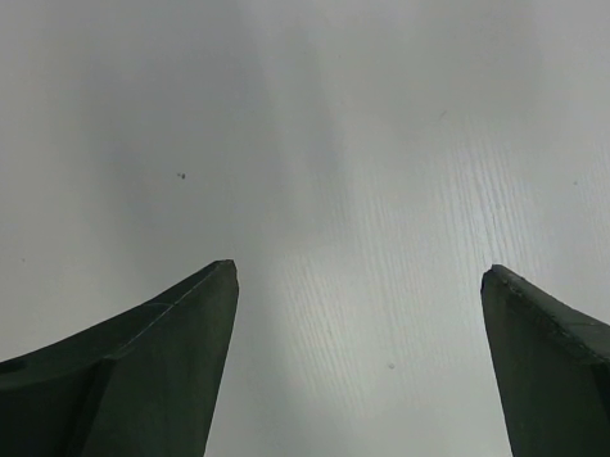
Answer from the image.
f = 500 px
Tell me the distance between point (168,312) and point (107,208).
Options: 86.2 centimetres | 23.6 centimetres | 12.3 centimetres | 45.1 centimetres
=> 23.6 centimetres
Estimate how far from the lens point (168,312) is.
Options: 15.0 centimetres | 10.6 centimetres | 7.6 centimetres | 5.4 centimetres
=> 10.6 centimetres
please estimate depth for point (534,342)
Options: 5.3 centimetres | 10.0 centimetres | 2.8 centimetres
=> 10.0 centimetres
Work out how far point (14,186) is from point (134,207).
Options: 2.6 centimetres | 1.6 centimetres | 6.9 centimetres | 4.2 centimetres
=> 6.9 centimetres
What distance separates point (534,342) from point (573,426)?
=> 2.1 centimetres
